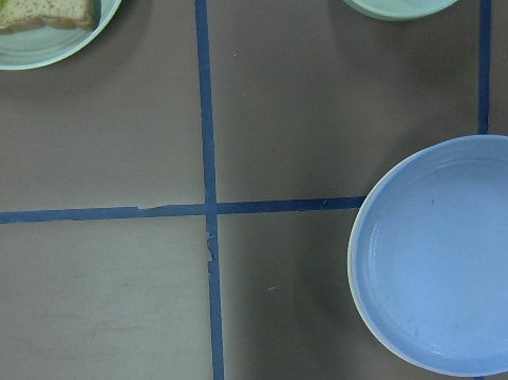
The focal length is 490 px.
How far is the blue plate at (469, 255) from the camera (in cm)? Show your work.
Physical span: about 20.7 cm
Edges: (466, 136), (466, 376)
Span in pixels = 376 - 136 = 240 px
Distance = focal length * physical span / span in pixels = 490 * 20.7 / 240 = 42.3 cm
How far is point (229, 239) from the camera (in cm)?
44.1
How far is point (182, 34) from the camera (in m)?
0.421
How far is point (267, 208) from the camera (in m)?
0.439
